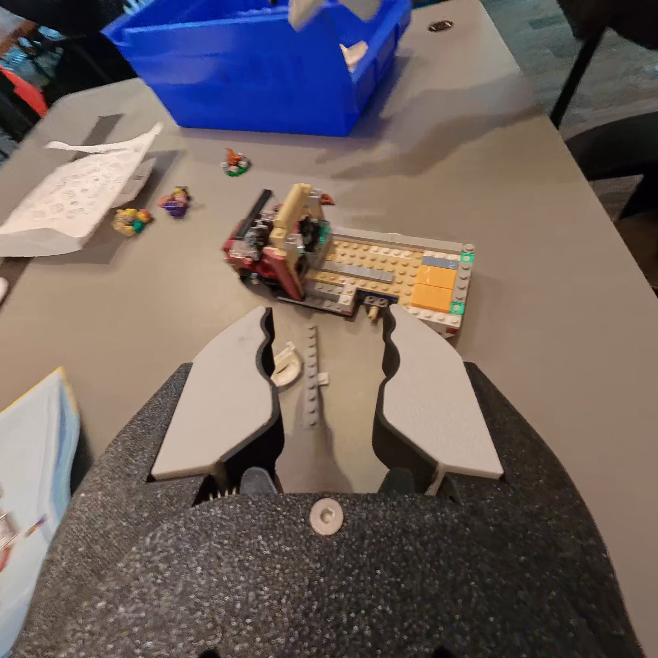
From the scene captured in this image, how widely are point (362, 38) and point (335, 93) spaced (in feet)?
0.655

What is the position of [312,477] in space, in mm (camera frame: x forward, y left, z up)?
(168, 10, -91)

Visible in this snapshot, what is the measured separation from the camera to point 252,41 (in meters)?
0.258

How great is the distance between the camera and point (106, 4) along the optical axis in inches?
52.29

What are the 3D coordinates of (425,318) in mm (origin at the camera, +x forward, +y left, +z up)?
(177, -62, 7)

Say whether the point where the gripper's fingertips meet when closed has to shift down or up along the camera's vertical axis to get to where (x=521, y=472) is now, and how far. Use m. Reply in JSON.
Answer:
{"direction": "down", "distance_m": 0.041}

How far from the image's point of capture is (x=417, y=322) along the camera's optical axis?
0.111 metres

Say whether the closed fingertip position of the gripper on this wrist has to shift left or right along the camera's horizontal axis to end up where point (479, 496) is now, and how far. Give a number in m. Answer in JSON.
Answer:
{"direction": "right", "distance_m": 0.031}

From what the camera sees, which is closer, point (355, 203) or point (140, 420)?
point (140, 420)

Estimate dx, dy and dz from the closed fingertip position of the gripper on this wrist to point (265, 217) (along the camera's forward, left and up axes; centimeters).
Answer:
(7.1, 4.9, 7.7)

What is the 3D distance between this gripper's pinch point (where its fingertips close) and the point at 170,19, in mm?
494

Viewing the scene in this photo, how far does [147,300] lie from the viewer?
0.259 m

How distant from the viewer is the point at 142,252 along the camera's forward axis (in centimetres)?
29.0

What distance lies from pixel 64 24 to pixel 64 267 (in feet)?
6.457

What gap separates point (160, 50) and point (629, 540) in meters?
0.547

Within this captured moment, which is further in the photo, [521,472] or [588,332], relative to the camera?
[588,332]

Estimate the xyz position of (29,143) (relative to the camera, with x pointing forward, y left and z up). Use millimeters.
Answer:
(465, 504, 312)

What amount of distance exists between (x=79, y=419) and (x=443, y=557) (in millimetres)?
272

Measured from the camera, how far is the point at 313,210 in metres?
0.198

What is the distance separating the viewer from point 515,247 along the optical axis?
0.703 feet

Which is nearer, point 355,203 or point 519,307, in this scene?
point 519,307

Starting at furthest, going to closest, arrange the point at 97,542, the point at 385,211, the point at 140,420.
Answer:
the point at 385,211
the point at 140,420
the point at 97,542

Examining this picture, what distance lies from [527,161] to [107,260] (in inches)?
16.81

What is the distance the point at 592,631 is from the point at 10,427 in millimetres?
336

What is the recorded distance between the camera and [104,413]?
0.213 m

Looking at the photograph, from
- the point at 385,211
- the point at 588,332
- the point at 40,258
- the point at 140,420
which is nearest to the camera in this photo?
the point at 140,420

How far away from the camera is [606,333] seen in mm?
175
